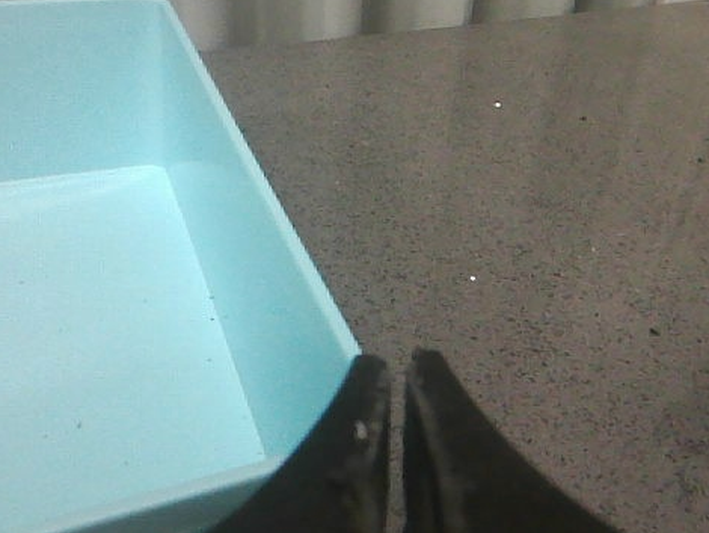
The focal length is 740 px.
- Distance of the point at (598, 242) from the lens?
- 0.433m.
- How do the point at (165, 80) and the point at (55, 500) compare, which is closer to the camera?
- The point at (55, 500).
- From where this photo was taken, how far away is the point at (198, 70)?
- 0.317m.
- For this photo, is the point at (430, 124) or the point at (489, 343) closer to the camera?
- The point at (489, 343).
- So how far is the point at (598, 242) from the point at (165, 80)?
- 0.259m.
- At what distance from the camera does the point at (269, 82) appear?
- 0.573m.
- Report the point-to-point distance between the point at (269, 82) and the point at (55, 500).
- 0.380m.
